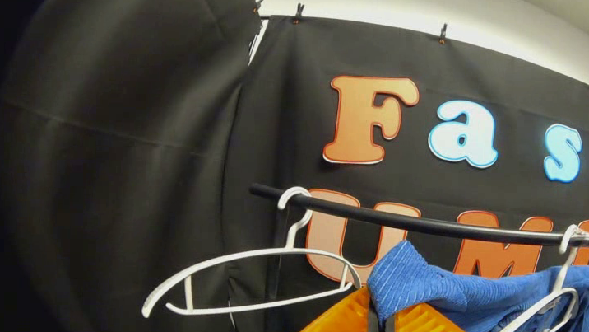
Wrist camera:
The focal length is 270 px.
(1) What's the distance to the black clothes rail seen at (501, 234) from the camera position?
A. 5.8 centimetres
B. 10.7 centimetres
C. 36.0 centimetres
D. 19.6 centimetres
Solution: D
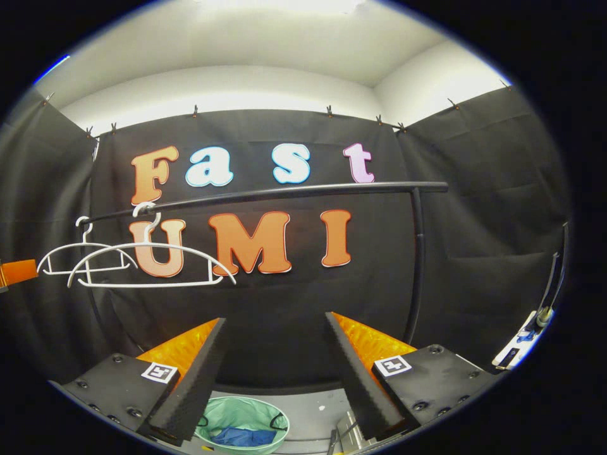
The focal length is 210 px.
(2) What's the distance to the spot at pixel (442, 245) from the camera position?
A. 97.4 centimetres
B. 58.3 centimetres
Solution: A
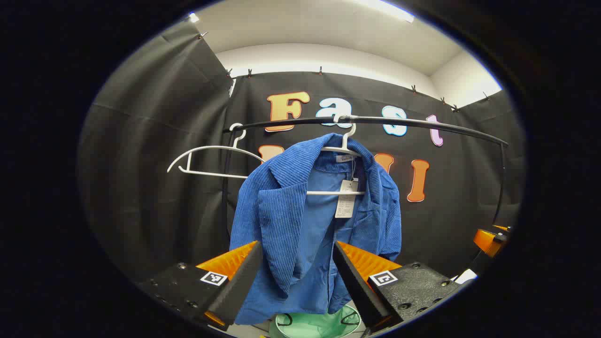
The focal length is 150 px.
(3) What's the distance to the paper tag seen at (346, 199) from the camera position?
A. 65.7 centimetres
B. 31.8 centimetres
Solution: B
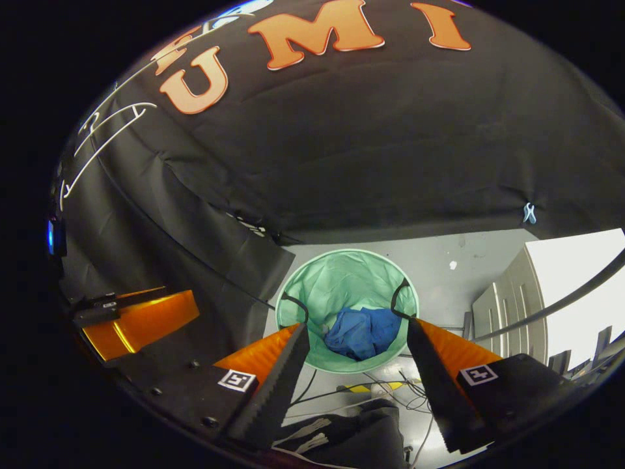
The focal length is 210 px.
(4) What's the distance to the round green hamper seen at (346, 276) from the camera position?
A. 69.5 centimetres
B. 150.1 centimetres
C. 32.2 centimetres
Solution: A
